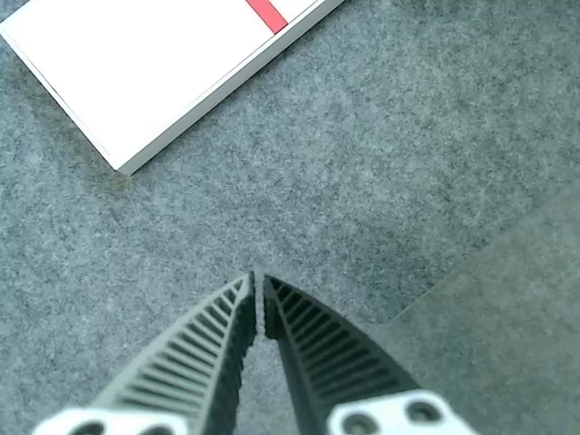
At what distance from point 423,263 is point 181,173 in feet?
0.477

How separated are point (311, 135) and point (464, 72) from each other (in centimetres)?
9.4

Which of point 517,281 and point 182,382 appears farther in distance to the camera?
point 517,281

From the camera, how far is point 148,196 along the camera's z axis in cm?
23.2

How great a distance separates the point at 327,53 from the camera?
0.239m

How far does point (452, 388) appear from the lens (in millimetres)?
244

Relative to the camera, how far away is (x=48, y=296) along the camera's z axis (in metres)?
0.232

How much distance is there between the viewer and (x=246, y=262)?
0.769ft

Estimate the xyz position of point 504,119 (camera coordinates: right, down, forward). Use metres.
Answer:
(0.124, -0.053, 0.232)

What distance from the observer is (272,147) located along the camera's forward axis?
236mm

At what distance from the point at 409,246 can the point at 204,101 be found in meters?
0.140

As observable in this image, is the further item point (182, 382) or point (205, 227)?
point (205, 227)

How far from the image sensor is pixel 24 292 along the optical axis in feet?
0.760

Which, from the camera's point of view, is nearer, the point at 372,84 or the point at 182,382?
the point at 182,382

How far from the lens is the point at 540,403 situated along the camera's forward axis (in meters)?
0.247

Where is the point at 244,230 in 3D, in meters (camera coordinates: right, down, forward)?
(-0.021, 0.009, 0.235)

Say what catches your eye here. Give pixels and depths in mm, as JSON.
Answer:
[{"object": "white board", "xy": [164, 63], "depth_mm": 222}]

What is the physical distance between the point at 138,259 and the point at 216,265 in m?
0.044
